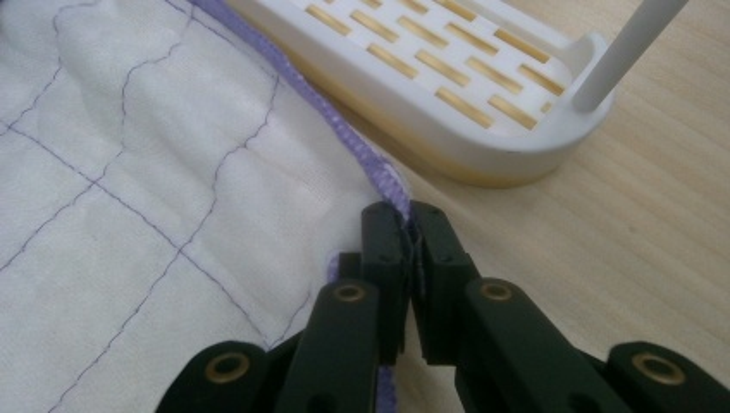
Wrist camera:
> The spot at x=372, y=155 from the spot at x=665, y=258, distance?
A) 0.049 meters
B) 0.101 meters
B
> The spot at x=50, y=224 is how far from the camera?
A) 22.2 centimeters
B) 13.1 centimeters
B
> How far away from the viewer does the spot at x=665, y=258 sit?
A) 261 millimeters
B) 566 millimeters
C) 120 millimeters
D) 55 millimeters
C
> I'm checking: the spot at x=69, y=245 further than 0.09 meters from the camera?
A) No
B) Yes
B
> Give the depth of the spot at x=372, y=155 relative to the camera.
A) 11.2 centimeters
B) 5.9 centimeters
A
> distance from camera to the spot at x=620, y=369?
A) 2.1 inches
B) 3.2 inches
A
